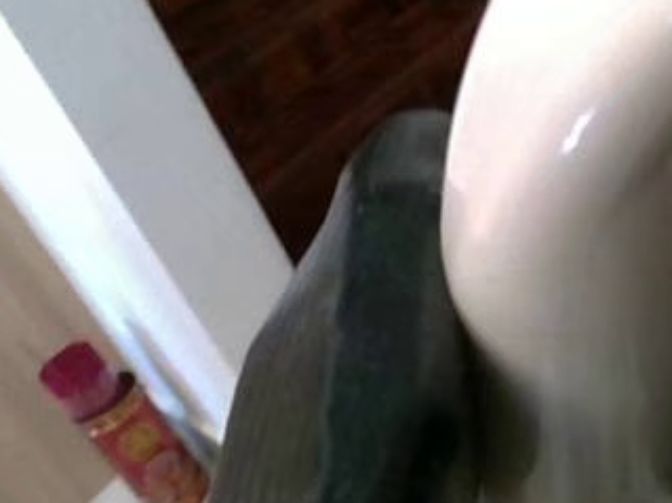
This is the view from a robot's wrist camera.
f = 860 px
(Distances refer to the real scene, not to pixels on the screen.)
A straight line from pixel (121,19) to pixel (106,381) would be 54 cm long.
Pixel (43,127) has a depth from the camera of 94 cm.
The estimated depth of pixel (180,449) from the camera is 132 cm.
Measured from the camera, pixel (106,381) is 125 cm away.
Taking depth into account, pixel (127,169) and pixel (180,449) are 52 cm apart.
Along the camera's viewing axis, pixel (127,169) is 95 cm out.
